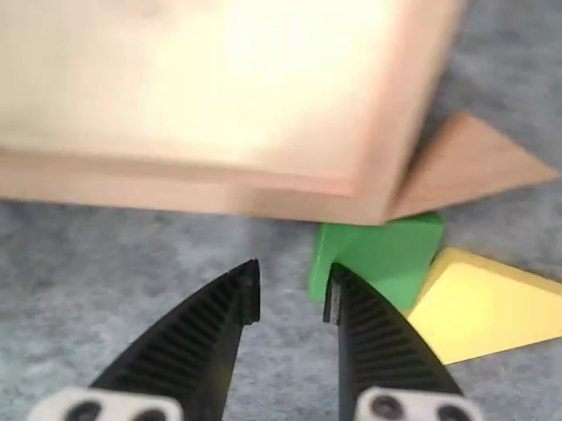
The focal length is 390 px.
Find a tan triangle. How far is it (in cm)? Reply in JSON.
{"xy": [464, 161], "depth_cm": 9.9}
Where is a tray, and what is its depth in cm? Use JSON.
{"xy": [220, 115], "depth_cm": 9.8}
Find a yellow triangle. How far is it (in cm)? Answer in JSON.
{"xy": [491, 303], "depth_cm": 13.1}
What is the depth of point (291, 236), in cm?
12.2
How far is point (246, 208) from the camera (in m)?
0.111
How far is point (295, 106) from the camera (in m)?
0.097
